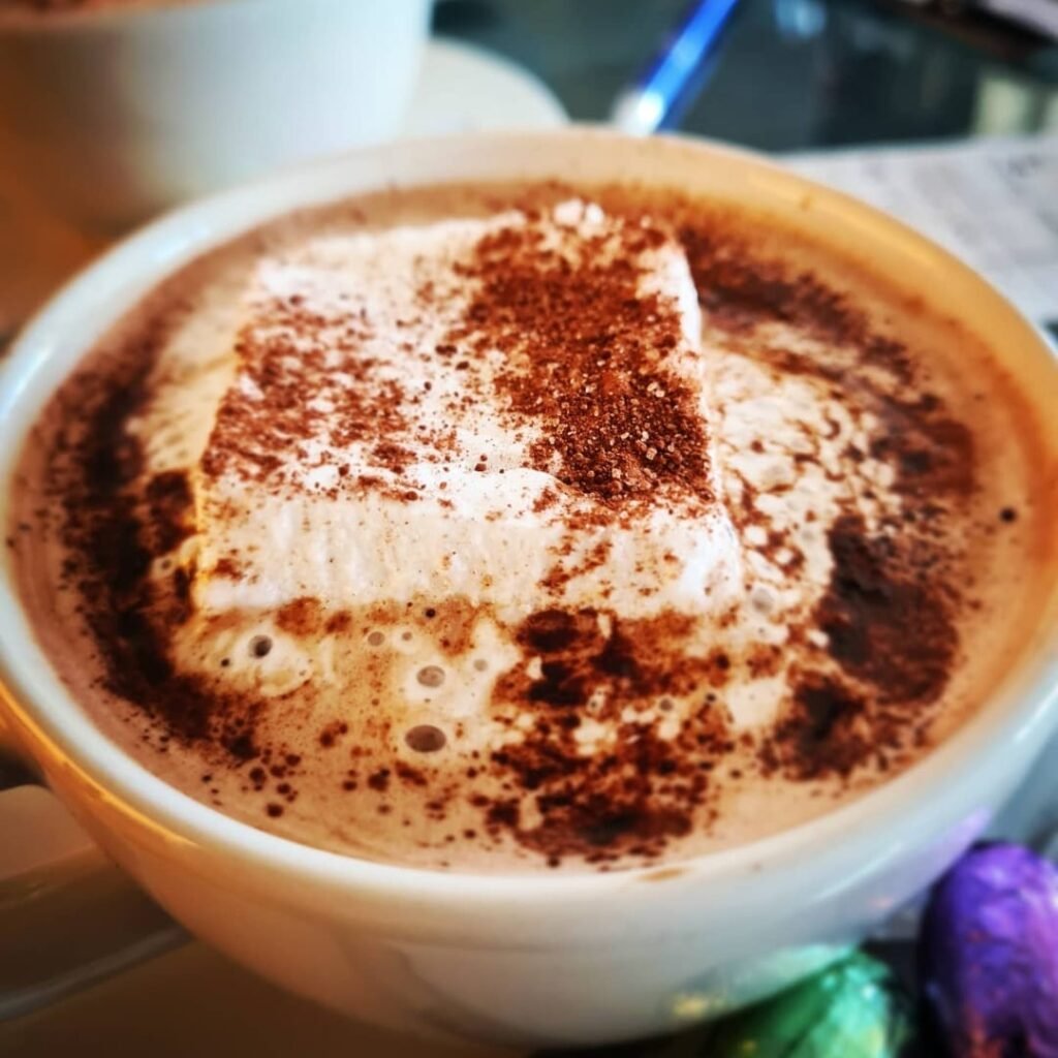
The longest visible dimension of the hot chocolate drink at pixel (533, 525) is 10 cm.
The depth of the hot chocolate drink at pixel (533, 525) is 18 cm.
